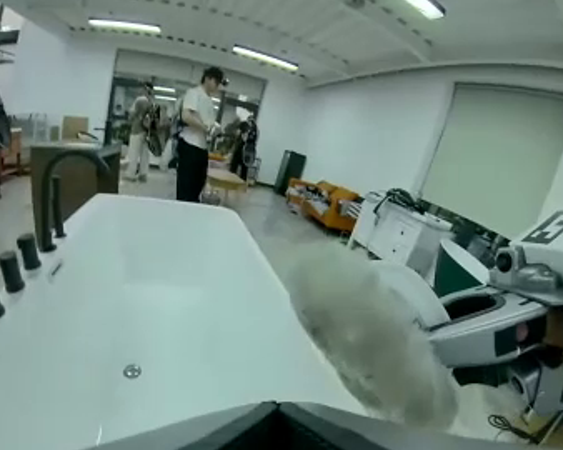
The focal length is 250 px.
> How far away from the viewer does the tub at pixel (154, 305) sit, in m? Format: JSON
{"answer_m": 1.092}
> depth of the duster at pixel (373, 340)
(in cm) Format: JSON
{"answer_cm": 14.0}
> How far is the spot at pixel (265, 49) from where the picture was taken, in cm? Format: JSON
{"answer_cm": 426.2}
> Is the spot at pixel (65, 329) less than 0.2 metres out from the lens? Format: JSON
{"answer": false}
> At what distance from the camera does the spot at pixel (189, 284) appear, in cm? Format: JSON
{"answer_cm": 129.1}
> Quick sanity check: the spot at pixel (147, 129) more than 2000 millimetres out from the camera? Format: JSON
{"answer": true}
